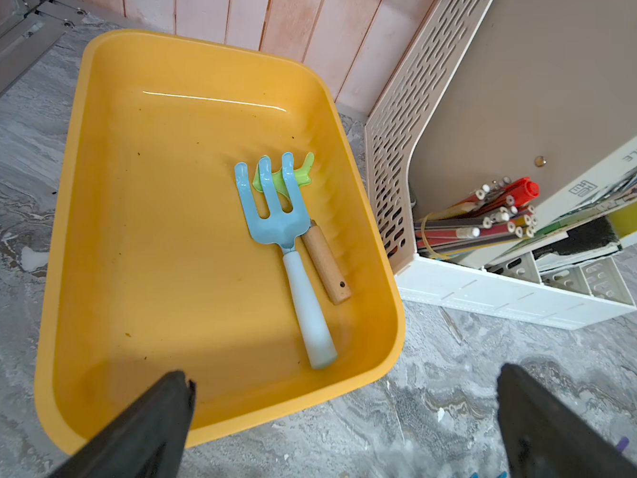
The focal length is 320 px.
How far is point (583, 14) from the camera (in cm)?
21.3
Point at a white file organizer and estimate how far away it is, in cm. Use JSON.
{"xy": [437, 282], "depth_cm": 32.8}
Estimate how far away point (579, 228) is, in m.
0.351
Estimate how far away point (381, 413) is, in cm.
29.5
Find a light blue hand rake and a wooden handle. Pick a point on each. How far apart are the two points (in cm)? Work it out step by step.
Light blue hand rake: pixel (279, 229), depth: about 33.4 cm
Wooden handle: pixel (317, 245), depth: about 33.6 cm
Gap in the image plane: about 4.2 cm
Depth gap = 33.6 - 33.4 = 0.2 cm
Straight-line distance = sqrt(gap in the image plane^2 + depth gap^2) = sqrt(4.2^2 + 0.2^2) = 4.2 cm
